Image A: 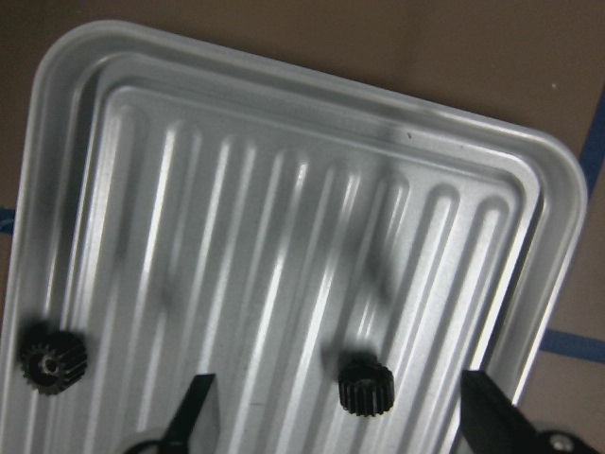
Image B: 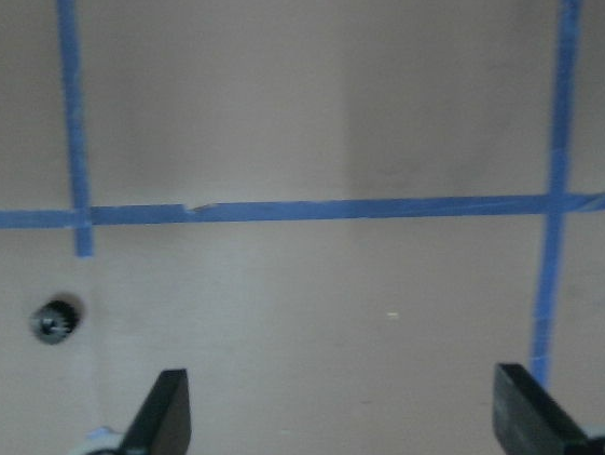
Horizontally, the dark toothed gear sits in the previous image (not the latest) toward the left.
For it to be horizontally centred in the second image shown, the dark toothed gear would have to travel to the right.
